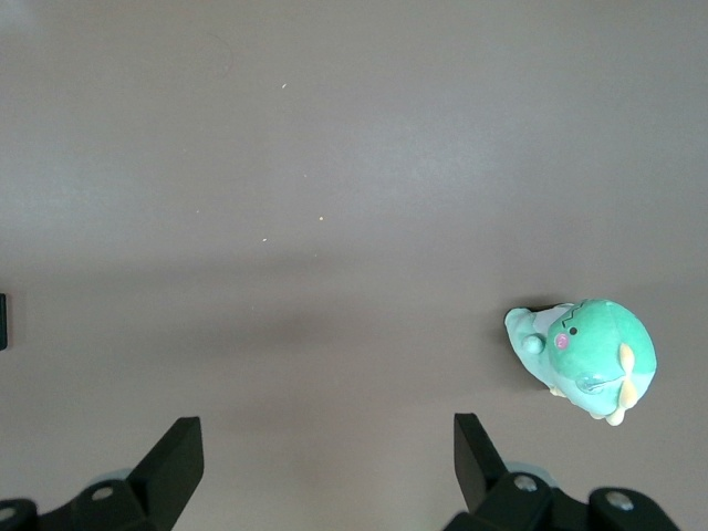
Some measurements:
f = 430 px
Query: Please report the distance between the lens and the spot at (61, 158).
Result: about 57.5 centimeters
Query: Compute the depth of the spot at (602, 104) in camera coordinates.
Result: about 55.9 centimeters
Query: Check whether the distance from the camera to the spot at (544, 316) is below 35 centimeters. Yes or no?
Result: no
